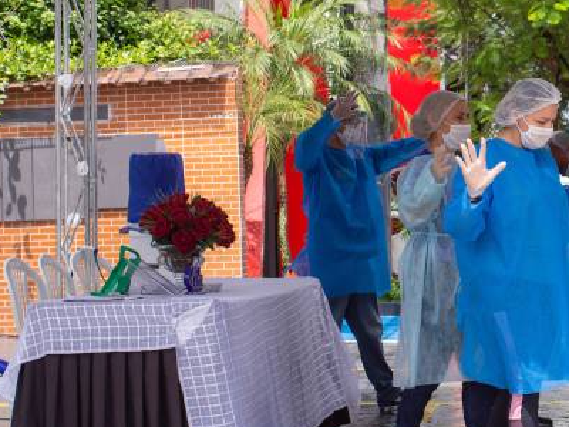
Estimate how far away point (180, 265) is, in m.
8.16
